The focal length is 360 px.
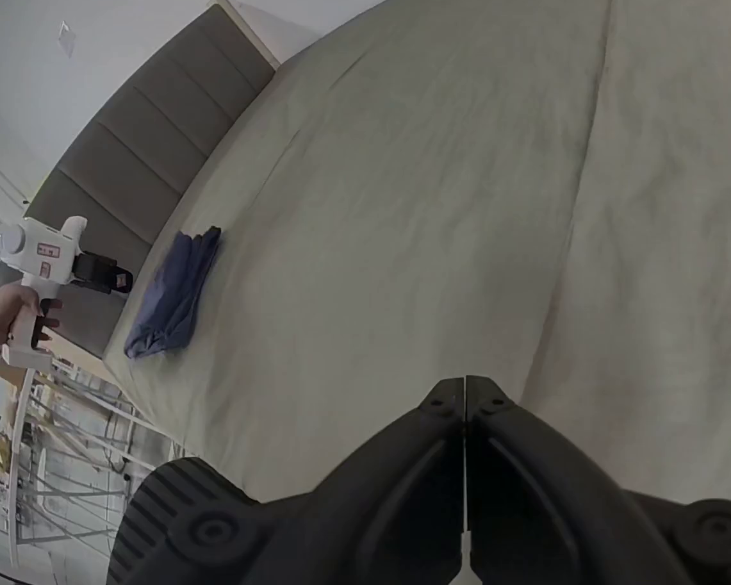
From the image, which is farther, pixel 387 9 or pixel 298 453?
pixel 387 9

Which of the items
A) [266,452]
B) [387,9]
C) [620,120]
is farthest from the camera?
[387,9]

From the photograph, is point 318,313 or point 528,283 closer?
point 528,283

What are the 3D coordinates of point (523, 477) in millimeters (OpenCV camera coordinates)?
(30, 40, 66)

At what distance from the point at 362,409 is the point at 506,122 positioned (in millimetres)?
264

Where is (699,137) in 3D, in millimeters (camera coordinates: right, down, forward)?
(223, -100, 156)

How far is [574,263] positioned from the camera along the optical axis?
0.190 meters

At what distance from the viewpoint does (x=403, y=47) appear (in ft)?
1.713

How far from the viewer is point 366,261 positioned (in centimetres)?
30.8

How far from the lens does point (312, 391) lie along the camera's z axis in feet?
0.919

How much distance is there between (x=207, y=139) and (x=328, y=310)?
95.3 cm

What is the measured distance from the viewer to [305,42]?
110.1 cm

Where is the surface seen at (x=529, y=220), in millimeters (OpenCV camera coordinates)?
(109, -47, 223)

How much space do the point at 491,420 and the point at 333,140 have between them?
0.462 m

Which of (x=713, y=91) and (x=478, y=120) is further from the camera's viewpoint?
(x=478, y=120)

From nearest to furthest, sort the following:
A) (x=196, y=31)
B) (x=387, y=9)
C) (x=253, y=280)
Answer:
(x=253, y=280), (x=387, y=9), (x=196, y=31)

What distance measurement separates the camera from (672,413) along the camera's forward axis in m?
0.125

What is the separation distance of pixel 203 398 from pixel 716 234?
47.4 centimetres

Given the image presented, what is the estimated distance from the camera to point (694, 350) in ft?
0.417

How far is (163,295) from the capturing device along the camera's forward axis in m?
0.470

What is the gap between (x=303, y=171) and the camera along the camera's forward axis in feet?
1.580

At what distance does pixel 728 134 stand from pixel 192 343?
1.945 feet

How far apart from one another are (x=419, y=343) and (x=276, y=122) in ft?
2.118
